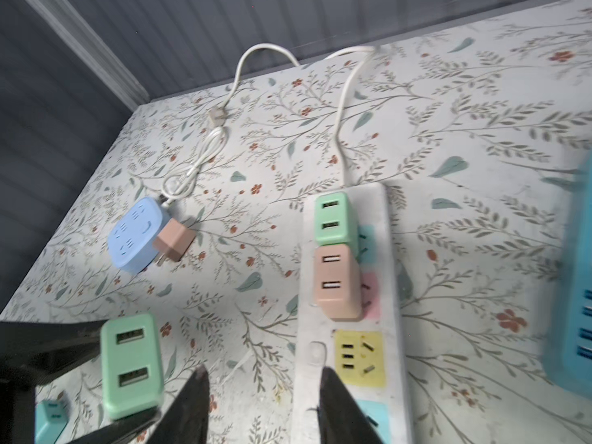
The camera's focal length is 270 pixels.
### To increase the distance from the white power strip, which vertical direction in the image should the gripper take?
up

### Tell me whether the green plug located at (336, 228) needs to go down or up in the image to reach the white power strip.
down

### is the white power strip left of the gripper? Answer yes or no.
no

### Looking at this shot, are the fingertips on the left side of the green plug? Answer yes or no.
yes

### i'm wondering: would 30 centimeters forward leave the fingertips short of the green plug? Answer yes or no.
no

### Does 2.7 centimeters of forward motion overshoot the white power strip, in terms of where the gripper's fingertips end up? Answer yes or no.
no

